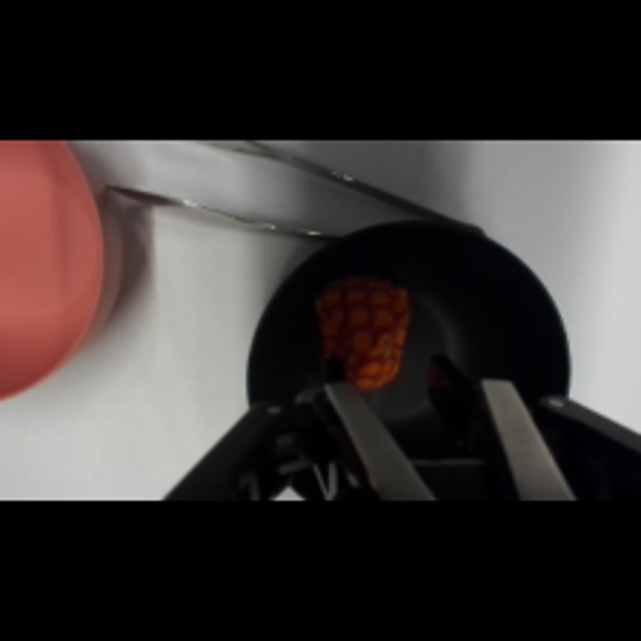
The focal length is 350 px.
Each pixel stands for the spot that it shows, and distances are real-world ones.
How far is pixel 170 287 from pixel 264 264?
66 millimetres

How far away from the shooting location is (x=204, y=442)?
253 mm

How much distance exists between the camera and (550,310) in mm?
193

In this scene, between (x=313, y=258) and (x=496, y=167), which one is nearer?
(x=313, y=258)

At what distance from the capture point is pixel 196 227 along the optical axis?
0.757ft

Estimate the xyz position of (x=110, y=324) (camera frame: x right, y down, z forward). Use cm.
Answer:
(-14.6, 0.0, 23.9)

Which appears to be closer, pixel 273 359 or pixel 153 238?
pixel 273 359

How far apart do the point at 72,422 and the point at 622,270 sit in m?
0.405

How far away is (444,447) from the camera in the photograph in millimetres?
240

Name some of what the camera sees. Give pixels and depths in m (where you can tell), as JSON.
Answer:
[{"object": "shallow black bowl", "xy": [507, 293], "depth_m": 0.207}, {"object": "speckled red-orange ball", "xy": [361, 333]}]

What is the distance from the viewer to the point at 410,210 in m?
0.231

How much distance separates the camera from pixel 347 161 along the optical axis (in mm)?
227

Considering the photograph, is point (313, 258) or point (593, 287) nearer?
point (313, 258)

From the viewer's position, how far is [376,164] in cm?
22.7

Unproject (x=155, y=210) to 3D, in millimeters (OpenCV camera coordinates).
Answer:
(-110, -76, 229)

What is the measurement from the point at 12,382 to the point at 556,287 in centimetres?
34.9

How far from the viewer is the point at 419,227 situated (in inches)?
7.15

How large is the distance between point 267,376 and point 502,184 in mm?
199
